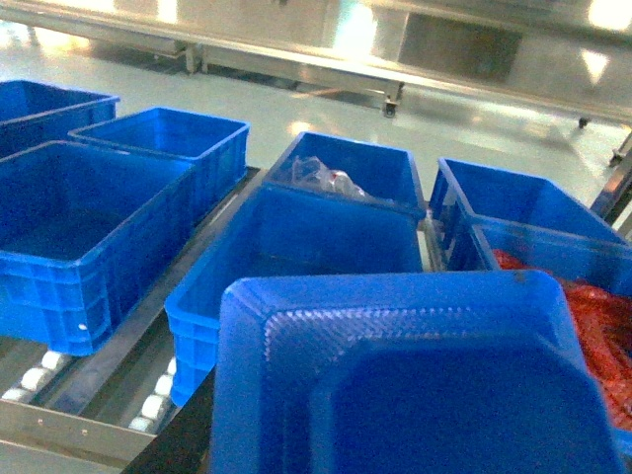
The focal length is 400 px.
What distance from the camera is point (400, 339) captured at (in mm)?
80

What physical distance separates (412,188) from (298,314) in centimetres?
91.2

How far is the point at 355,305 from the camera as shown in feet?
0.294

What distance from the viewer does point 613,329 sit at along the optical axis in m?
0.726

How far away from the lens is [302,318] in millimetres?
88

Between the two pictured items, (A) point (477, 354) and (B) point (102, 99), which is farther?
(B) point (102, 99)

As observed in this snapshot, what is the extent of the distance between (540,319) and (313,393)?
5.1cm

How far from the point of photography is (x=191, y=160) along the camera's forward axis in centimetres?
86.6

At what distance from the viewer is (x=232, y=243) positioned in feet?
2.105

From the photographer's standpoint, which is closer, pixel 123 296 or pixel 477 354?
pixel 477 354

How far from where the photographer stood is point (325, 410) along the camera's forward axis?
0.070 m

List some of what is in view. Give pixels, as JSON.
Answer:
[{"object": "empty blue bin", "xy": [326, 247]}]

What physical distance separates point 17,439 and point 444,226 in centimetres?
90.5

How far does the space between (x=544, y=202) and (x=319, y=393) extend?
1.288 m

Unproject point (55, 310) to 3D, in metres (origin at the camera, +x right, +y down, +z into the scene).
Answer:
(-0.360, 0.084, 0.533)

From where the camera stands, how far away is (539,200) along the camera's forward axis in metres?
1.199

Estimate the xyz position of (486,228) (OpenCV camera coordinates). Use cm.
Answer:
(32.6, -3.9, 80.3)

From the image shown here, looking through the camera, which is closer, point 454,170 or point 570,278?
point 570,278
